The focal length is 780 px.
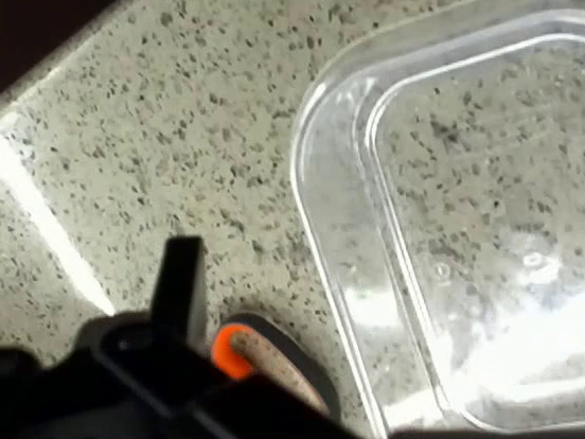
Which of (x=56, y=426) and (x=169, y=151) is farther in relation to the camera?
(x=169, y=151)

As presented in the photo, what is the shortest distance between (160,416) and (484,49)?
0.748 feet

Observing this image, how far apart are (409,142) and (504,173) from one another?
0.126ft

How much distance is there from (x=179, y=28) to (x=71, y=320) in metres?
0.159

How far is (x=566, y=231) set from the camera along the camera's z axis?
0.302m

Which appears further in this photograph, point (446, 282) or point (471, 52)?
point (446, 282)

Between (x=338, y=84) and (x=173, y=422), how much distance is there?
231 mm

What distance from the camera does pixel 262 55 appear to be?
317mm

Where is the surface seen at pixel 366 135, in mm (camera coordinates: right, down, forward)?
(30, -34, 314)

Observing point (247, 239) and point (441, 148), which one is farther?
point (247, 239)

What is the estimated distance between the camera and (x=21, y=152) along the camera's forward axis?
0.365 m

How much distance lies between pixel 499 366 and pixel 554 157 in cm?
9.1

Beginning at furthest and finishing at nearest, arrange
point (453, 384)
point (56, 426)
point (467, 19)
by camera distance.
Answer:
point (453, 384)
point (467, 19)
point (56, 426)

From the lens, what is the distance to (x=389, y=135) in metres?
0.311

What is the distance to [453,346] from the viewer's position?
330 mm

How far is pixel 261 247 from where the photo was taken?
34.4cm

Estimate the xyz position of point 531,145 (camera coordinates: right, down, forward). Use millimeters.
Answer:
(91, -28, 296)

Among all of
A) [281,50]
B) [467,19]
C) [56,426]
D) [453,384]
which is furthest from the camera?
[453,384]

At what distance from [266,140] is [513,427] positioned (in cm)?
16.0

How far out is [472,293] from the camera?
0.321 meters

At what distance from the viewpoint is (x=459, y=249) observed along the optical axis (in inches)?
12.47

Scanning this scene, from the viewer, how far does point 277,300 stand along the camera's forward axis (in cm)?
35.0

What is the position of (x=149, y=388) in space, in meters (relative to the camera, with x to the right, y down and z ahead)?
(-0.019, 0.023, 0.105)
